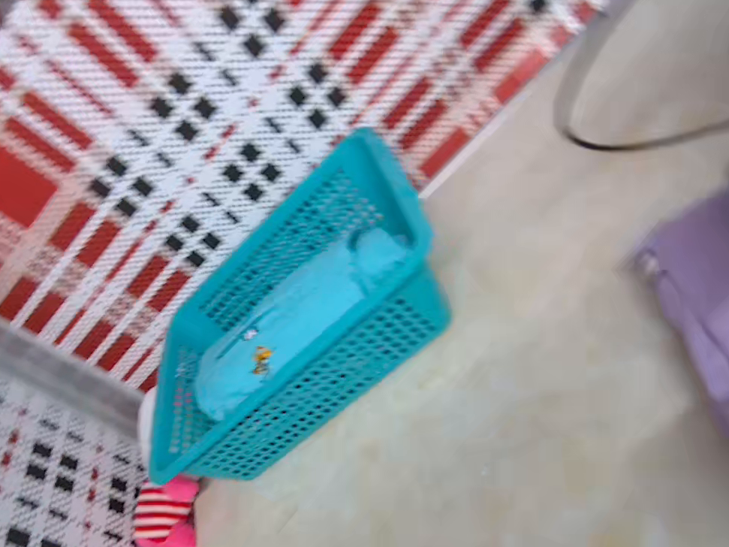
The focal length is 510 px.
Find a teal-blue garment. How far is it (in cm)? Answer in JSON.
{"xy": [340, 274], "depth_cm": 47.6}
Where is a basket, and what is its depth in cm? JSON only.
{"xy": [355, 193], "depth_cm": 60.4}
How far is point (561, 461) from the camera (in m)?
0.331
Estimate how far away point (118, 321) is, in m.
0.674
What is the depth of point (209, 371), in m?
0.550
